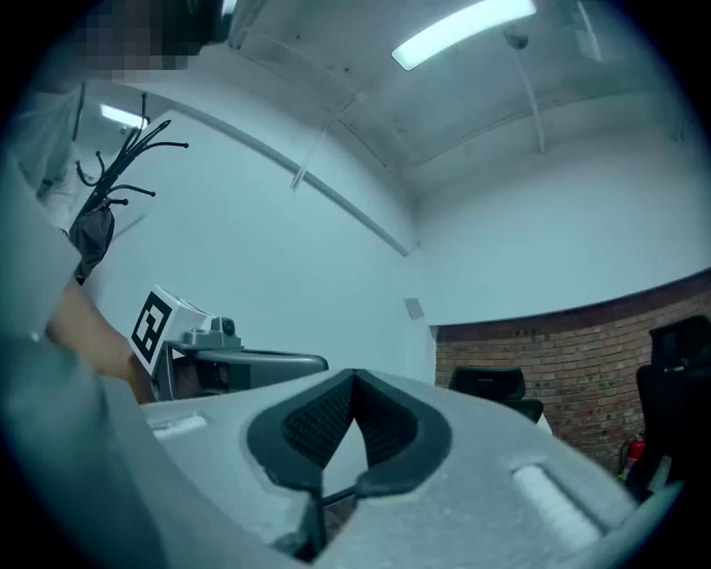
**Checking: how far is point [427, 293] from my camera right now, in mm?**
1746 mm

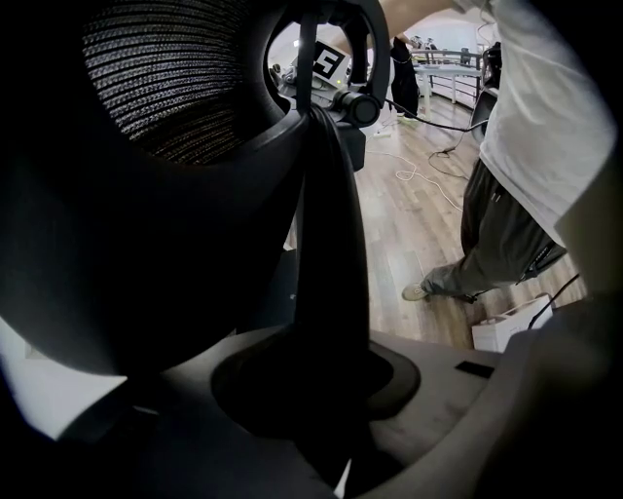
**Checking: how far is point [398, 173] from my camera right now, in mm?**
1298 mm

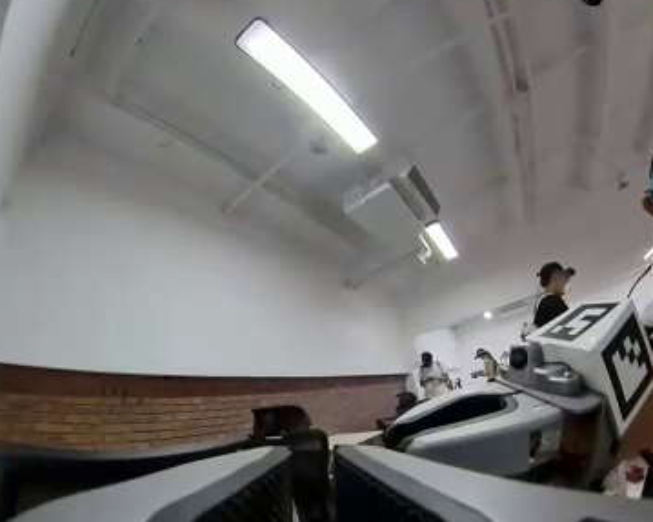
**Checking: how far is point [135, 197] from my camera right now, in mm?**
2095 mm

